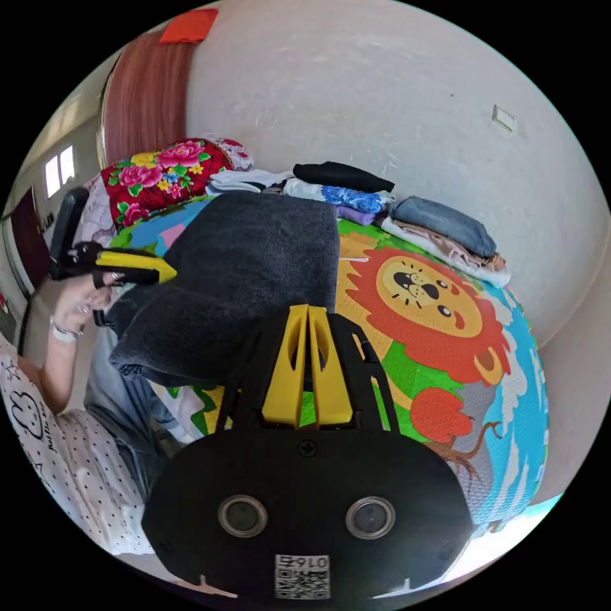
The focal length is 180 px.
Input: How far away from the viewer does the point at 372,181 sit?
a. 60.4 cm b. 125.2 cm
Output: a
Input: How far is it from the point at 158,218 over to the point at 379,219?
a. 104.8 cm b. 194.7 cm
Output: a
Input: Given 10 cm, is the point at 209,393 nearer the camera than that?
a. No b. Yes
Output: a
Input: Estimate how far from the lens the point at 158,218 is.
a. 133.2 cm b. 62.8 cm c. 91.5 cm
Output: b
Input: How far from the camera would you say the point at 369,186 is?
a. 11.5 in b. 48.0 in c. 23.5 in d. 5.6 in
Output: c
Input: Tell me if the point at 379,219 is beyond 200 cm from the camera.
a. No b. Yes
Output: a
